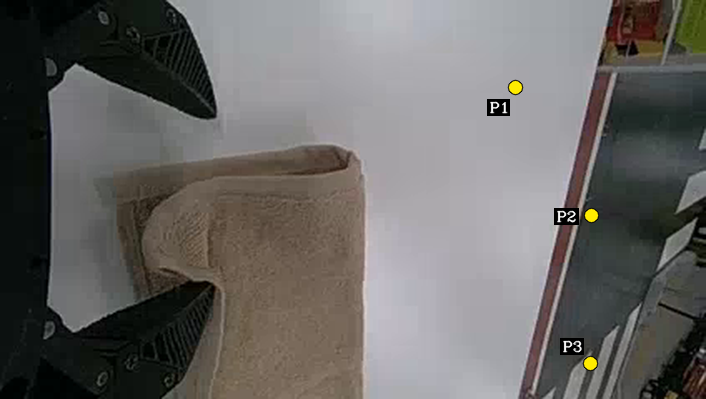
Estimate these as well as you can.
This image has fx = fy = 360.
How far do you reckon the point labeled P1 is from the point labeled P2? Just about 3.25 m.
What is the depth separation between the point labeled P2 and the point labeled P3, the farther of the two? 1.27 m farther.
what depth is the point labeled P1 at That's 0.38 m.
